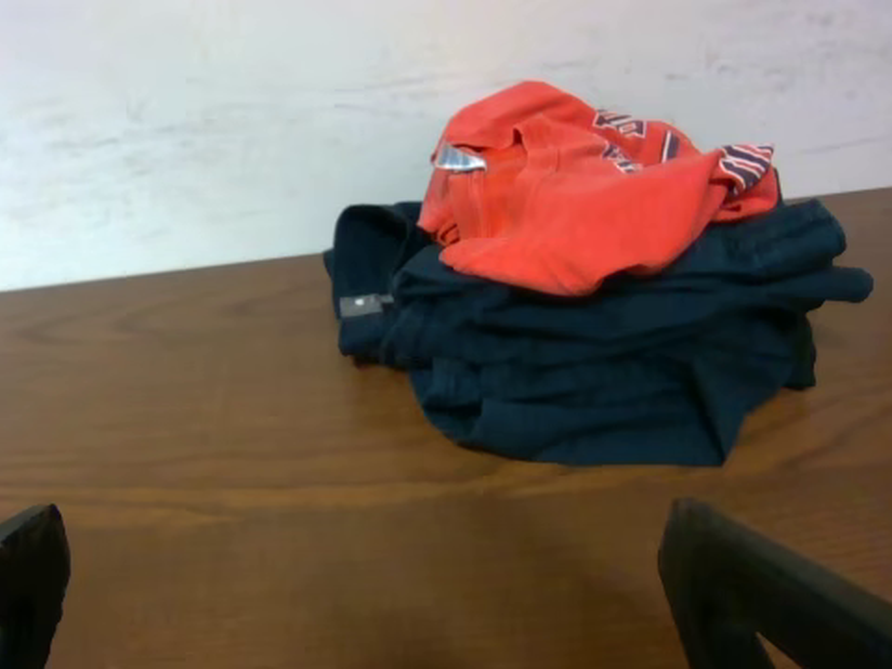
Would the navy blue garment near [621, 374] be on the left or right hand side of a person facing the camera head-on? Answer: left
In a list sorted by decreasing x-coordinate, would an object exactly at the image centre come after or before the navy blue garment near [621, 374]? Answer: after
